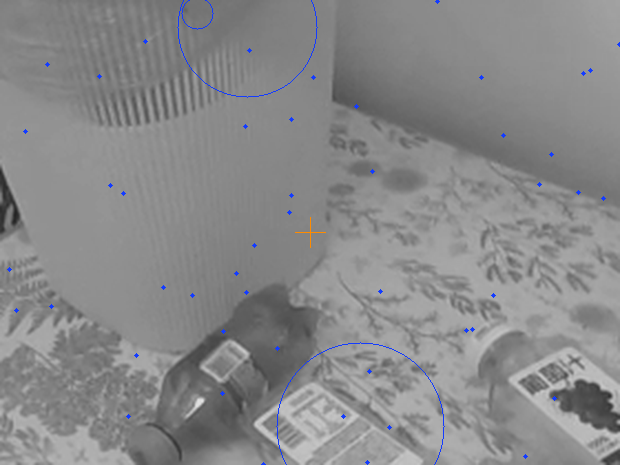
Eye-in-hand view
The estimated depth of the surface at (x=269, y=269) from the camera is 0.63 metres.
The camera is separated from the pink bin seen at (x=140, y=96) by 0.48 metres.
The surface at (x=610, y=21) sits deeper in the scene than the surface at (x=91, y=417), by 0.15 metres.
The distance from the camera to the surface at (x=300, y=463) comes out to 0.50 metres.
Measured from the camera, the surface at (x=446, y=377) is 0.61 metres away.
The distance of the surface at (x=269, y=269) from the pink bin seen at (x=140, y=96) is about 0.19 metres.
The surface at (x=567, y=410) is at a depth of 0.53 metres.
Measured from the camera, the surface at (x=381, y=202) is 0.79 metres away.
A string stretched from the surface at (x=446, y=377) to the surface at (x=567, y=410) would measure 0.10 metres.
